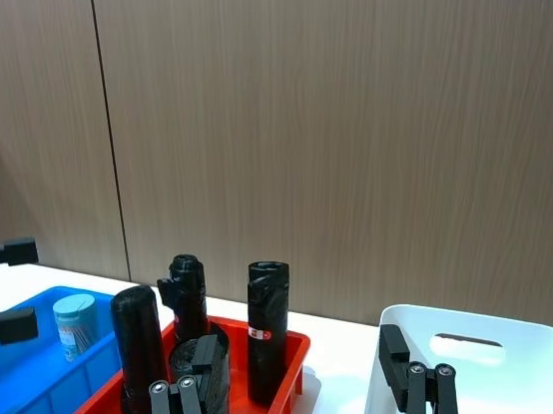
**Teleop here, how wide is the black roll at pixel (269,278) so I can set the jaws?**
1.6 inches

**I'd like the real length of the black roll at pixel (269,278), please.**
6.4 inches

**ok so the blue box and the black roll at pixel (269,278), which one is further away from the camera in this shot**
the blue box

